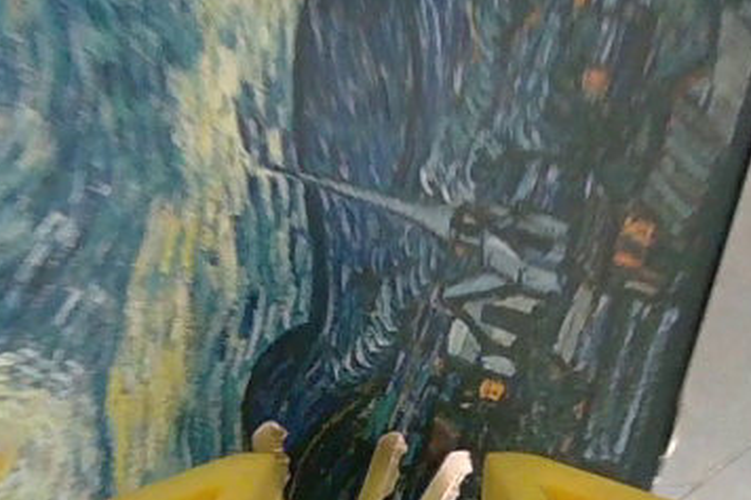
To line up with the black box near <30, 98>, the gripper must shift left.
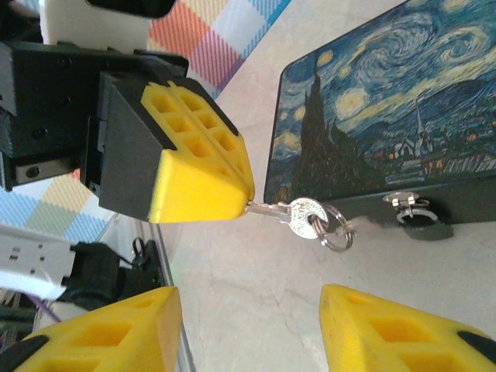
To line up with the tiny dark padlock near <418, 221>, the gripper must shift right.
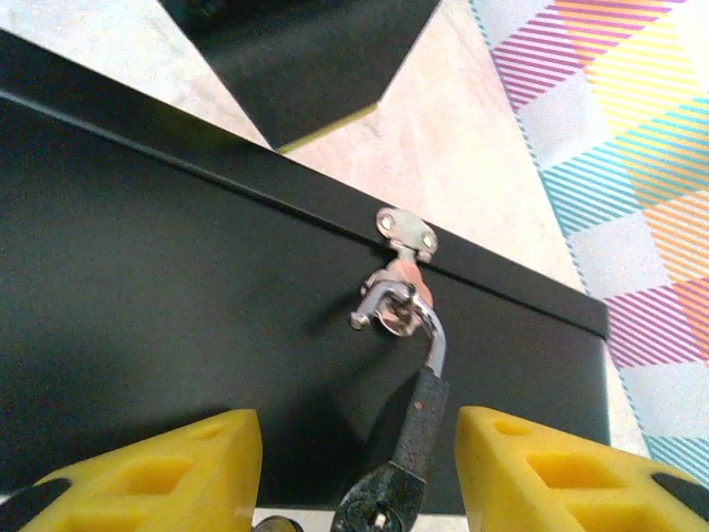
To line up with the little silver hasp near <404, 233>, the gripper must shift right.
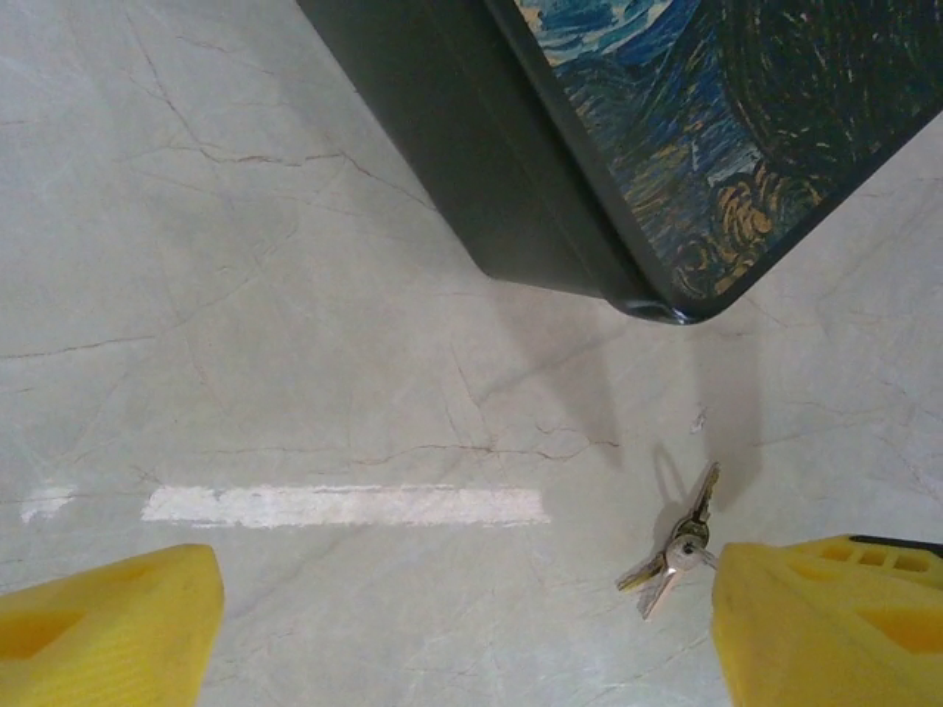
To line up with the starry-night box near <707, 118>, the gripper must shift right.
